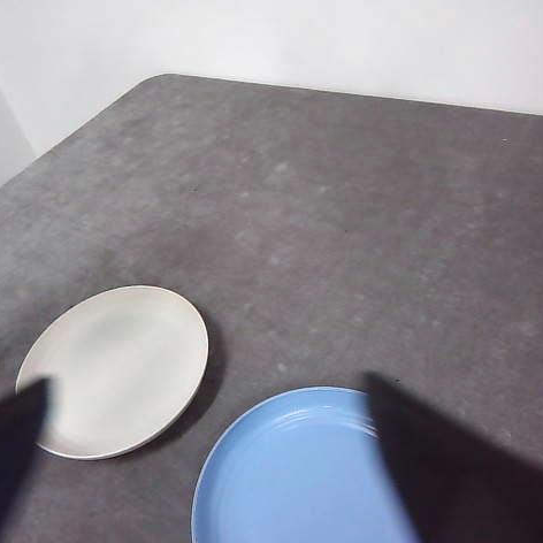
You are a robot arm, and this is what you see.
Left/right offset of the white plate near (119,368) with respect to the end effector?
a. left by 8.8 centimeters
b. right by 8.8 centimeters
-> a
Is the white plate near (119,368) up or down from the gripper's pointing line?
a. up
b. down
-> b
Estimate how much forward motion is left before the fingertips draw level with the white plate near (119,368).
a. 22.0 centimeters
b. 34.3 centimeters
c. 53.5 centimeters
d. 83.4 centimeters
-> b
